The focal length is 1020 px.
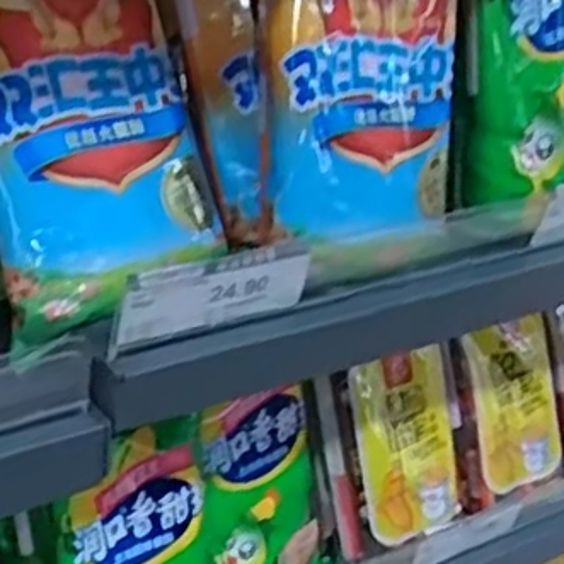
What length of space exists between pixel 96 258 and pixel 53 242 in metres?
0.021

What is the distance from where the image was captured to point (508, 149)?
1.947ft

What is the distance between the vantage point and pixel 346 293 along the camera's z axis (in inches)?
21.20

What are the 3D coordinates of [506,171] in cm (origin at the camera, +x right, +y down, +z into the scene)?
(12.6, -6.2, 59.7)

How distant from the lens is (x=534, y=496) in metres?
0.789

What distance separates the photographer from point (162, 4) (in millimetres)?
532

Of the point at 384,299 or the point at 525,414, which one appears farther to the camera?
the point at 525,414

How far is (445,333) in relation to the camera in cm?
73.5

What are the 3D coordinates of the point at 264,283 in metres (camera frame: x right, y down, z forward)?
(-0.008, 0.001, 0.482)

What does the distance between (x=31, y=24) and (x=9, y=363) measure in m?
0.152

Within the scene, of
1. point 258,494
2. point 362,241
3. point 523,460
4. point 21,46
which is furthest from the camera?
point 523,460

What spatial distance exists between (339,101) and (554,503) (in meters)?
0.457

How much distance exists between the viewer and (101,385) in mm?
453

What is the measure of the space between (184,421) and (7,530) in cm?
14.8

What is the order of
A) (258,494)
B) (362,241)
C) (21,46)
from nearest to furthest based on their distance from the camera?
(21,46) → (362,241) → (258,494)

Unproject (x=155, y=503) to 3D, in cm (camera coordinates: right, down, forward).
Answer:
(-7.4, 13.1, 58.8)

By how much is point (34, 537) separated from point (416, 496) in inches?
10.57

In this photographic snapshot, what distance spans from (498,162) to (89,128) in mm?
245

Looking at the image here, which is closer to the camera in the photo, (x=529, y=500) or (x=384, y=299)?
(x=384, y=299)

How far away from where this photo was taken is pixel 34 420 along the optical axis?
458 mm

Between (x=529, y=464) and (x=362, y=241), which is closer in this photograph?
(x=362, y=241)

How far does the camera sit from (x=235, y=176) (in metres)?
0.534

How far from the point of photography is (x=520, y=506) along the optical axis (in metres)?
0.761
